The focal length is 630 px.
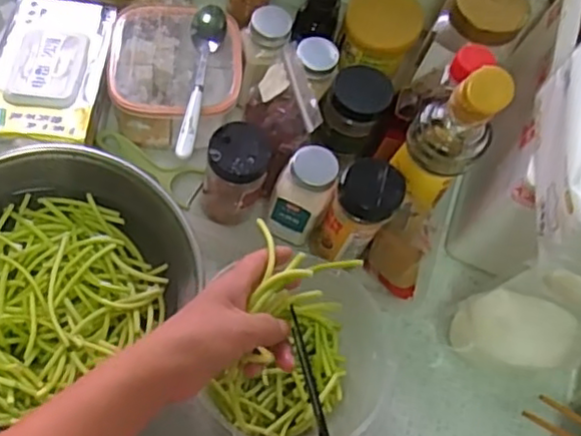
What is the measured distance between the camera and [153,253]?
0.552 m

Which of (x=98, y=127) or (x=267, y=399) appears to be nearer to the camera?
(x=267, y=399)

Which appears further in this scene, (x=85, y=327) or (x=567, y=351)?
(x=567, y=351)

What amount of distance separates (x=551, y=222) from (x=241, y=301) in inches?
9.50

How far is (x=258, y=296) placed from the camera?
46.0cm

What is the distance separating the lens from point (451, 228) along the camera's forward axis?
2.312 feet

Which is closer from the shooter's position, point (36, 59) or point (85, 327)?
point (85, 327)

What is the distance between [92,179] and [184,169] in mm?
150

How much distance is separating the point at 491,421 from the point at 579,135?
0.280m

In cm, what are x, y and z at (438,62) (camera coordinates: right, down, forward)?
(13.4, -14.6, 62.8)

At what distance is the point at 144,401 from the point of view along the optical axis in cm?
38.0

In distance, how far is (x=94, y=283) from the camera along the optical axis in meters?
0.535

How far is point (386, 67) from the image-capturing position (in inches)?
26.97

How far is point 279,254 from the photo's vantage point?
49.7cm

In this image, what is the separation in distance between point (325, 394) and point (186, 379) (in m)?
0.212

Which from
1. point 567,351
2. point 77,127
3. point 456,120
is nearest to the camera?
point 456,120

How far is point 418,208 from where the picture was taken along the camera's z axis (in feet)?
1.962

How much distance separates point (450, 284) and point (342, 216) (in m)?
0.163

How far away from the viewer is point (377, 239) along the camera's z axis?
634mm

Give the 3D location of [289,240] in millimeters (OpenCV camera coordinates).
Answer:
(-3, 22, 655)

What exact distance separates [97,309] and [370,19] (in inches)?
15.37

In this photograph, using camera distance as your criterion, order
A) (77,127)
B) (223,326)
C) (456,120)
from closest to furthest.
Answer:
(223,326), (456,120), (77,127)

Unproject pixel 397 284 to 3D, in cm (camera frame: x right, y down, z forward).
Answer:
(9.8, 6.3, 63.6)
